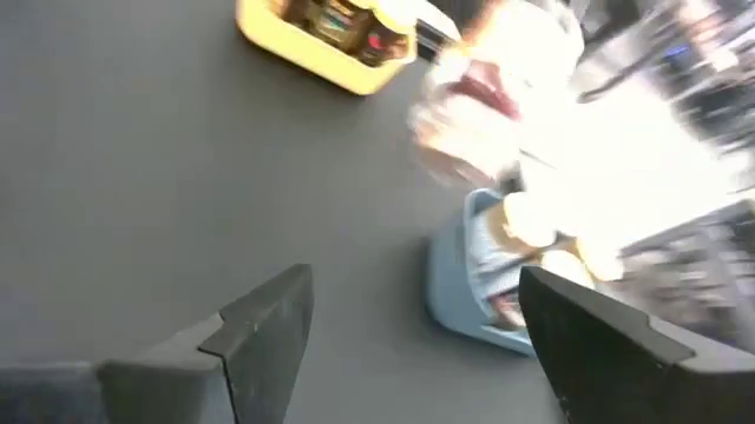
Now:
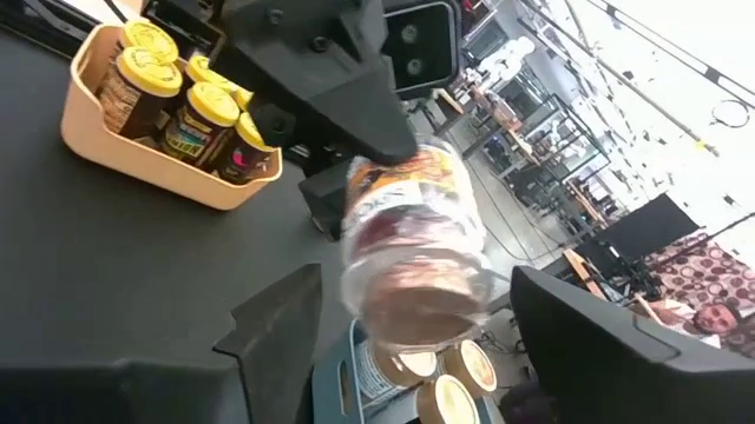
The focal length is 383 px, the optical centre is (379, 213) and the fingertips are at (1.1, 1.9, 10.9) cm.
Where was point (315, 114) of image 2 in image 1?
out of view
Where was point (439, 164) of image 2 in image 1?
out of view
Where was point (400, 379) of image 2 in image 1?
[511, 246]
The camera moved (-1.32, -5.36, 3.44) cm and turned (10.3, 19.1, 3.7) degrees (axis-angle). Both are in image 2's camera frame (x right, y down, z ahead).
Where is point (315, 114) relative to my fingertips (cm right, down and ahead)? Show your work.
Match in image 1: out of view, so can't triangulate
Depth by eye ≈ 13.0 cm
Right of the camera = (x − centre x) × depth / focal length = (315 − 379) × 13.0 / 383 = -2.2 cm
Down from the camera = (y − centre y) × depth / focal length = (114 − 213) × 13.0 / 383 = -3.4 cm
Offset = (right, down, depth) − fingertips = (-2.2, -3.4, 13.0) − (1.1, 1.9, 10.9) = (-3.3, -5.3, 2.1) cm
Between the fingers? no
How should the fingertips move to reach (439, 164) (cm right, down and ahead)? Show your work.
Match in image 1: out of view, so can't triangulate
Depth by eye ≈ 12.1 cm
Right of the camera = (x − centre x) × depth / focal length = (439 − 379) × 12.1 / 383 = 1.9 cm
Down from the camera = (y − centre y) × depth / focal length = (164 − 213) × 12.1 / 383 = -1.5 cm
Offset = (right, down, depth) − fingertips = (1.9, -1.5, 12.1) − (1.1, 1.9, 10.9) = (0.8, -3.4, 1.2) cm
Between the fingers? no
